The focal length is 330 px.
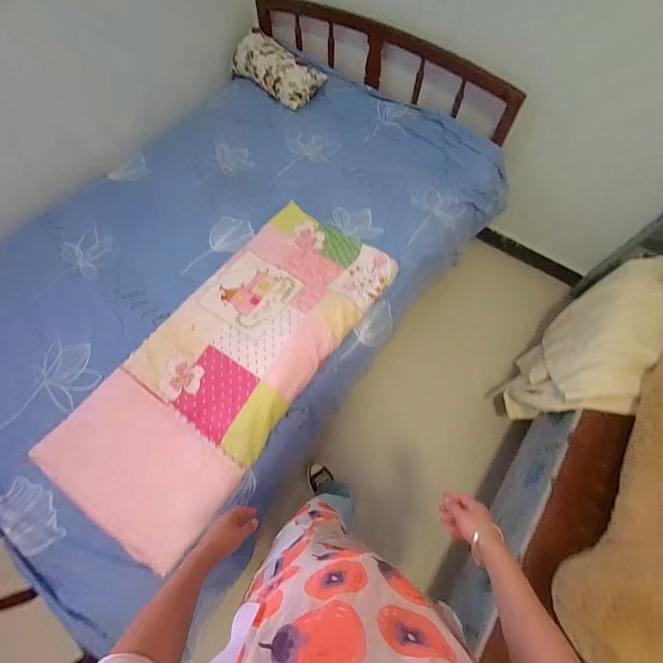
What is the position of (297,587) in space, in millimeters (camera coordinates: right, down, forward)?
(-33, 245, 317)

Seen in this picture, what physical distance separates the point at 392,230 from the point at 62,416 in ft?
3.721

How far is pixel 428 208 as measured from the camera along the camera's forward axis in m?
1.213

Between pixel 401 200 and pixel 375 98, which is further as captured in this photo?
pixel 375 98

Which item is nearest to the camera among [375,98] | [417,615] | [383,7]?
[417,615]

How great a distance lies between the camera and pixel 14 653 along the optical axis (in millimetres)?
593

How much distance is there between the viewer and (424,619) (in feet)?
0.955

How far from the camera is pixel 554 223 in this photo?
158.3 cm

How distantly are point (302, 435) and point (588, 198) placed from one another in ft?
5.143

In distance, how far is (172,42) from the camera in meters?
1.419

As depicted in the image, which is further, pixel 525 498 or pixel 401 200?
pixel 401 200

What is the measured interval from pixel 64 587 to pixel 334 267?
1.034 m

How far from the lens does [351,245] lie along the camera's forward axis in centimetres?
113.3

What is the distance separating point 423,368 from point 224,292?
3.584ft

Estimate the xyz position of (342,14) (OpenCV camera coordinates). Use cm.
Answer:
(4.4, -126.5, 132.1)

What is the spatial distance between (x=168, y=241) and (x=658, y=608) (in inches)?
59.52

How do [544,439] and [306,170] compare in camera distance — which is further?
[306,170]

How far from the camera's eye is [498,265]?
1.655m

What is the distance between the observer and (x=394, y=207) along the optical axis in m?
1.218

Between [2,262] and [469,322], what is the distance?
6.417 feet

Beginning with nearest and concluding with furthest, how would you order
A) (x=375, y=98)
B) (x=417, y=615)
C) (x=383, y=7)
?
(x=417, y=615)
(x=375, y=98)
(x=383, y=7)

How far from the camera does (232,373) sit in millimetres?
901

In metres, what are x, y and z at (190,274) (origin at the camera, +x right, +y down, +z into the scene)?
(-0.468, -0.189, 1.100)
